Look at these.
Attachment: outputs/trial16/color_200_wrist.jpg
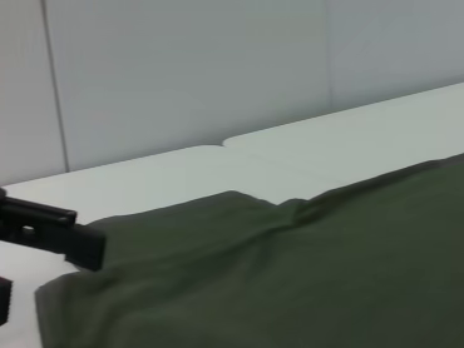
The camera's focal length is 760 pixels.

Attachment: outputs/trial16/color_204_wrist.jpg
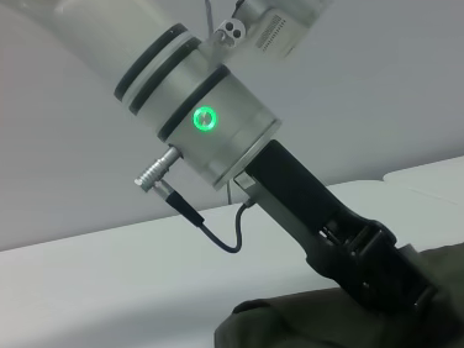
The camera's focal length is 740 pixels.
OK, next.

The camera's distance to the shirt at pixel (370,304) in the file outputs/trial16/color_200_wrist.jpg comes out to 47.3 cm.
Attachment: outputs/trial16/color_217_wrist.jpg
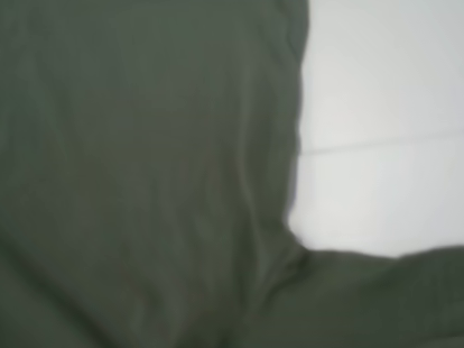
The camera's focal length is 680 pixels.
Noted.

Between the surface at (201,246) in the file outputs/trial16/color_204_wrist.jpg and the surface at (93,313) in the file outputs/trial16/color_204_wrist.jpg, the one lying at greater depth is the surface at (201,246) in the file outputs/trial16/color_204_wrist.jpg.
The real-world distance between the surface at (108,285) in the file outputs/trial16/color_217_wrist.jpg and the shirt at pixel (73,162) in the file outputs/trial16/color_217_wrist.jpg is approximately 9.8 cm.
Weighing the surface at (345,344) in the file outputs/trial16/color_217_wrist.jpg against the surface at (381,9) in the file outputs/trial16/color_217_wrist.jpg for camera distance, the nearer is the surface at (345,344) in the file outputs/trial16/color_217_wrist.jpg.
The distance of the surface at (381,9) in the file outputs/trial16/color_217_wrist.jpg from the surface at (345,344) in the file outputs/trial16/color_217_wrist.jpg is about 21.1 cm.
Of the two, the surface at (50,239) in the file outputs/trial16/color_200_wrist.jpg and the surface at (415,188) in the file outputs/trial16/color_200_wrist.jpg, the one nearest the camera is the surface at (50,239) in the file outputs/trial16/color_200_wrist.jpg.
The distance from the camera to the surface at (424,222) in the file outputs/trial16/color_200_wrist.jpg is 59.8 cm.
